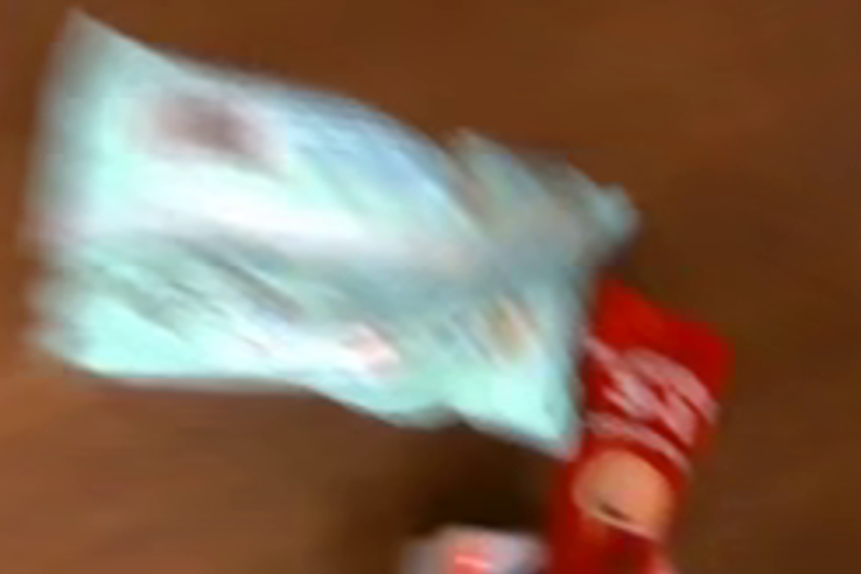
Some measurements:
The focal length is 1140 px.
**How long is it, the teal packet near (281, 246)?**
12.4 cm

